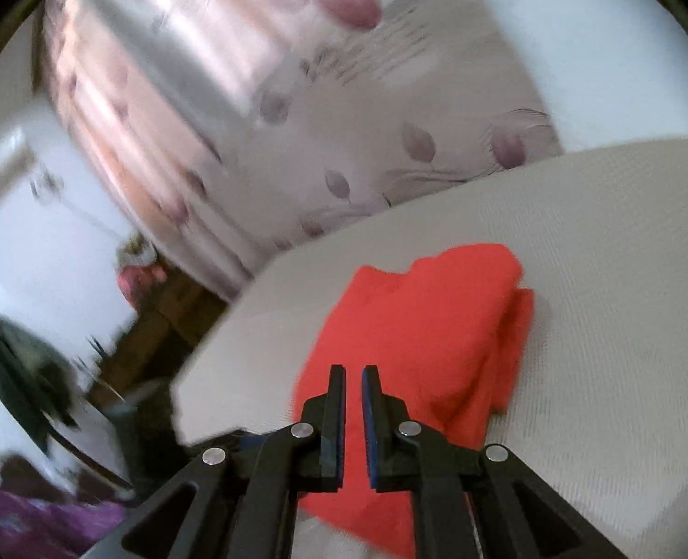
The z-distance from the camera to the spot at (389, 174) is fifty-two centimetres.
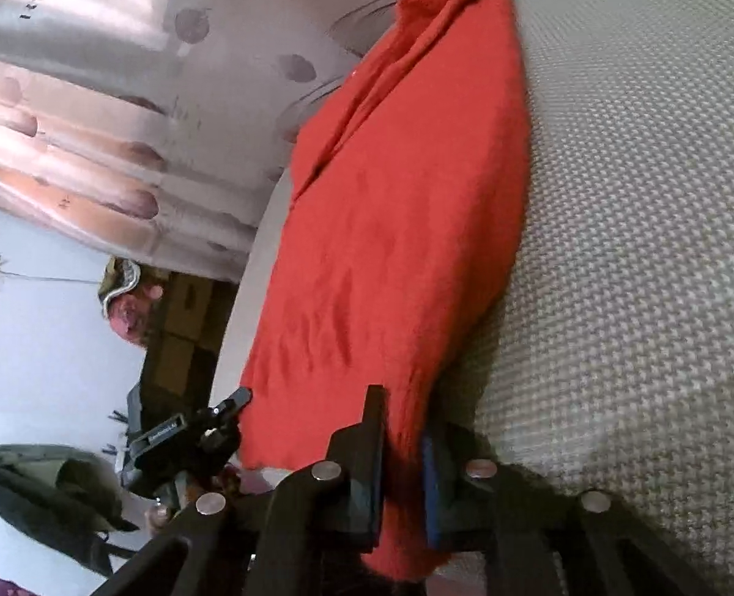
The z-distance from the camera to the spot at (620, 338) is eight centimetres.
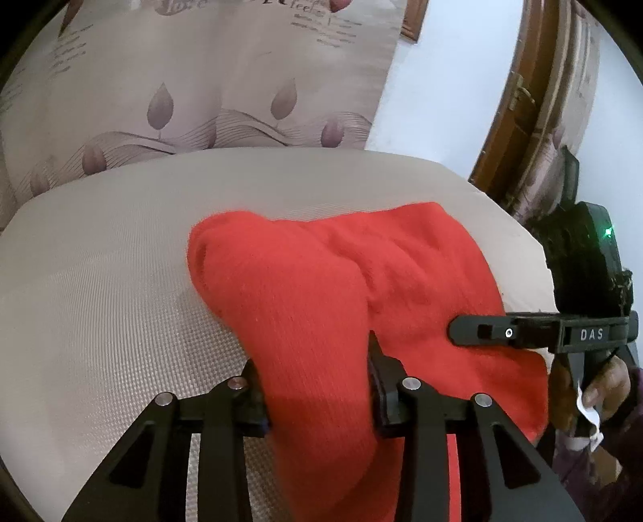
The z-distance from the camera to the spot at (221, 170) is thirty-four centimetres.
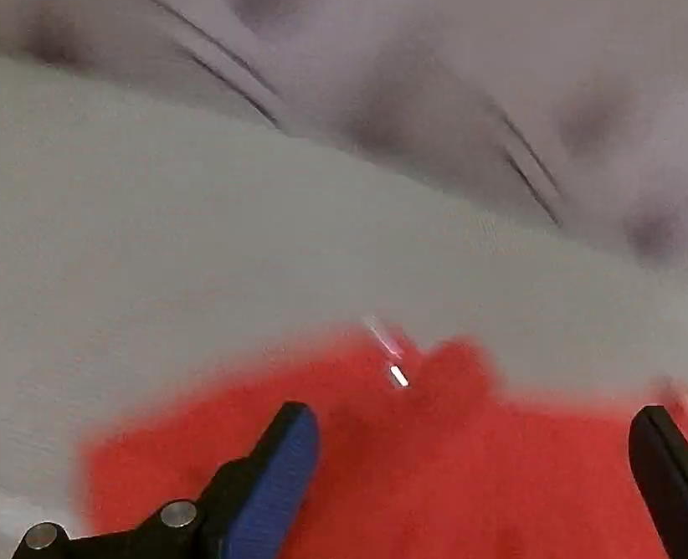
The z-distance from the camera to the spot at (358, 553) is seventeen centimetres.
